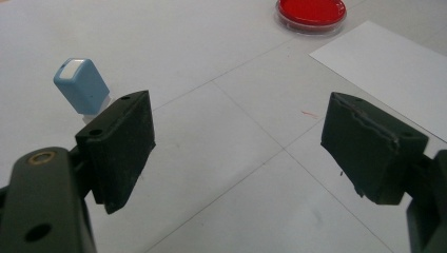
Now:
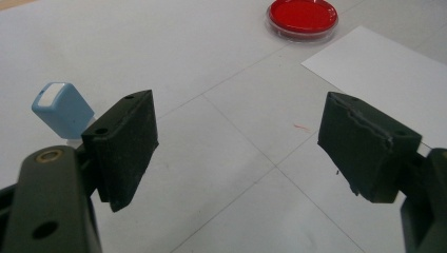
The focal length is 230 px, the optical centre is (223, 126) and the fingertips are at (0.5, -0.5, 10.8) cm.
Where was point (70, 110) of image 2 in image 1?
[89, 85]
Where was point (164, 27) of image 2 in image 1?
[176, 18]
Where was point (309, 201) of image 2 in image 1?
[316, 182]
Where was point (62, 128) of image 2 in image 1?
[80, 102]
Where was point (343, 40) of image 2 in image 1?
[351, 33]
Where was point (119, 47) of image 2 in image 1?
[132, 35]
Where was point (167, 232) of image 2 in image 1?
[177, 206]
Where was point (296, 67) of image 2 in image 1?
[304, 58]
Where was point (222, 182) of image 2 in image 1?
[232, 162]
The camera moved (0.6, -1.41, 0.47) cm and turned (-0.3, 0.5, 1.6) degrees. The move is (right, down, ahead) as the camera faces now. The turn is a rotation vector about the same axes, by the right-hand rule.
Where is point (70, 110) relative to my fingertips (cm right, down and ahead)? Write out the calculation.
Match in image 1: (89, 85)
Lens distortion: small
With the camera's turn undone = (89, 85) rotated by (0.3, -0.5, -1.6) degrees = (85, 87)
Parallax in y = 87 − 110 = -23 px
Pixels from centre = 87 − 126 = -39 px
Depth = (focal length × move down − pixels from centre × move ahead) ÷ parallax = (230 × (-1.41) − (-39) × 0.47) ÷ (-23) = (-324.3 − (-18.33)) ÷ (-23) = -305.97 ÷ (-23) = 13.3 cm
Right of the camera = (x − centre x) × depth ÷ focal length = (70 − 223) × 13.3 ÷ 230 = -8.8 cm
Down from the camera = (y − centre y) × depth ÷ focal length = (110 − 126) × 13.3 ÷ 230 = -0.9 cm
Offset = (right, down, depth) − fingertips = (-8.8, -0.9, 13.3) − (0.5, -0.5, 10.8) = (-9.3, -0.4, 2.5) cm
Is that point where the fingertips would close? no
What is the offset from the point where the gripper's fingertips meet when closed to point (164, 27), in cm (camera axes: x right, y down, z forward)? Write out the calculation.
Match in image 1: (176, 18)
Lens distortion: small
With the camera's turn undone = (176, 18) rotated by (0.3, -0.5, -1.6) degrees = (171, 18)
Parallax in y = 18 − 27 = -9 px, too small to triangulate
Depth by eye ≈ 27.0 cm
Right of the camera = (x − centre x) × depth ÷ focal length = (164 − 223) × 27.0 ÷ 230 = -6.9 cm
Down from the camera = (y − centre y) × depth ÷ focal length = (27 − 126) × 27.0 ÷ 230 = -11.6 cm
Offset = (right, down, depth) − fingertips = (-6.9, -11.6, 27.0) − (0.5, -0.5, 10.8) = (-7.4, -11.1, 16.2) cm
Is that point where the fingertips would close? no
